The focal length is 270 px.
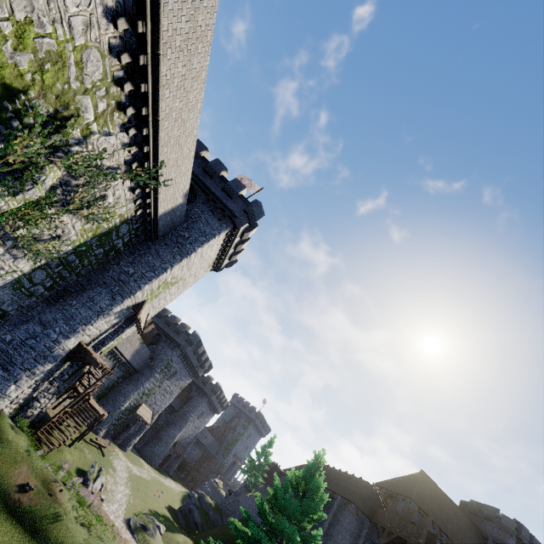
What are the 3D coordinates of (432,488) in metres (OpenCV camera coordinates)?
(22.72, 30.67, 38.56)

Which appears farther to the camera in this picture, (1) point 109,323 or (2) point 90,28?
(1) point 109,323

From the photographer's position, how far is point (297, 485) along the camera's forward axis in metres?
16.5

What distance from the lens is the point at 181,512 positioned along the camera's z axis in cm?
3678

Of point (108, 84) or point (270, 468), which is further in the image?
point (270, 468)

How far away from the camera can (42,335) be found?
15.3 meters

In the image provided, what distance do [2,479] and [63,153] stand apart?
1515 centimetres

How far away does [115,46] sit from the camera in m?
8.84

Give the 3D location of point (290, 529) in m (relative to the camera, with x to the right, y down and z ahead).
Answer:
(0.92, 12.94, 13.64)

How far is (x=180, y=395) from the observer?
51750 mm

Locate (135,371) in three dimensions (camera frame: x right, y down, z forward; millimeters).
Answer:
(-19106, 13988, 38094)

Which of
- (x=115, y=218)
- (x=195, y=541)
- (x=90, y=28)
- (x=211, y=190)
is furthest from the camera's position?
(x=195, y=541)

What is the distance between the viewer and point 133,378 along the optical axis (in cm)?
3781

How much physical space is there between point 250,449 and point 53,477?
248ft

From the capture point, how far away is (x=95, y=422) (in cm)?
2442

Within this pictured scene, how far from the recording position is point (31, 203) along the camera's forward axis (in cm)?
1038

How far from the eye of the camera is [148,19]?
28.0ft

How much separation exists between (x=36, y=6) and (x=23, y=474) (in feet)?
63.2

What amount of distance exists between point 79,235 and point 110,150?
5.41 meters

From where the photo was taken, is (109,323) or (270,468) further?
(270,468)

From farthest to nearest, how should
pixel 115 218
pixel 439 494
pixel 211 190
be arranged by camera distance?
pixel 439 494
pixel 211 190
pixel 115 218

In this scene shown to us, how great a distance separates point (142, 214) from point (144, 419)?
35.4 metres

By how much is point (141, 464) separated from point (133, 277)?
128 feet
